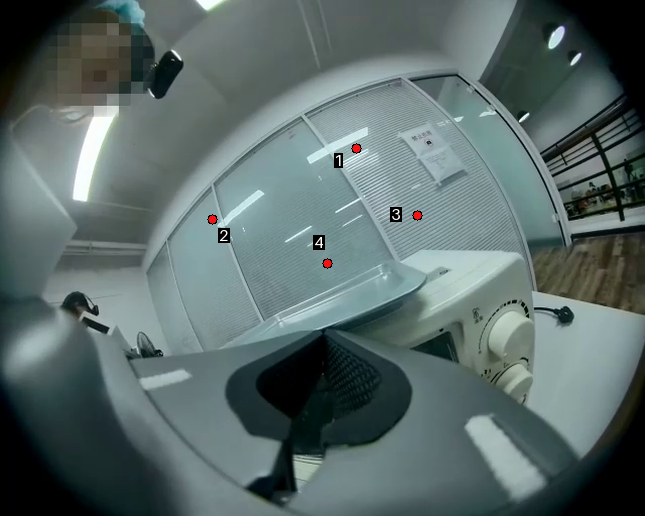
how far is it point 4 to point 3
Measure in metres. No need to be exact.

0.65

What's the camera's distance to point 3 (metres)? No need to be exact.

0.85

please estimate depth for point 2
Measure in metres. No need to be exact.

1.23

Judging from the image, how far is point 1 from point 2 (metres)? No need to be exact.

1.38

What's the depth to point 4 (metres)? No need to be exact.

0.98

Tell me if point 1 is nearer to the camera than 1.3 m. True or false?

true

